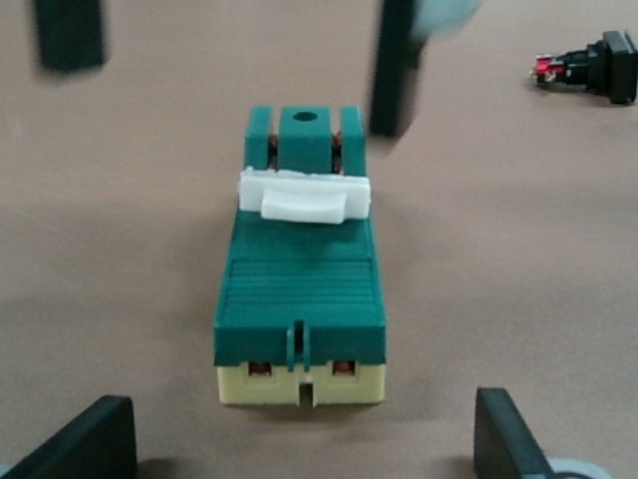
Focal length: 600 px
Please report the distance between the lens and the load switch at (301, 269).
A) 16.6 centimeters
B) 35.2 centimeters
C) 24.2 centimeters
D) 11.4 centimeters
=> A
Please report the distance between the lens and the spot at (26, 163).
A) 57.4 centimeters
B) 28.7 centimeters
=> B
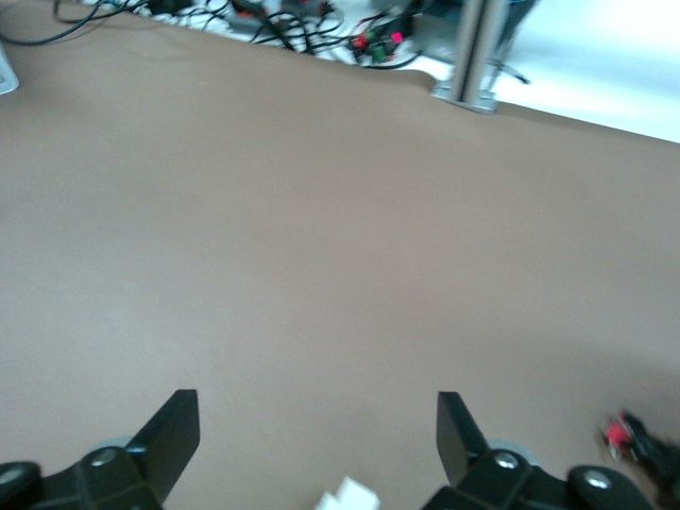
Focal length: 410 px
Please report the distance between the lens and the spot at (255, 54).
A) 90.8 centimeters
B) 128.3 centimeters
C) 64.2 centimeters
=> C
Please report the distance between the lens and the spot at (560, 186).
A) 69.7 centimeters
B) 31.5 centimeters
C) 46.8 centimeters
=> C
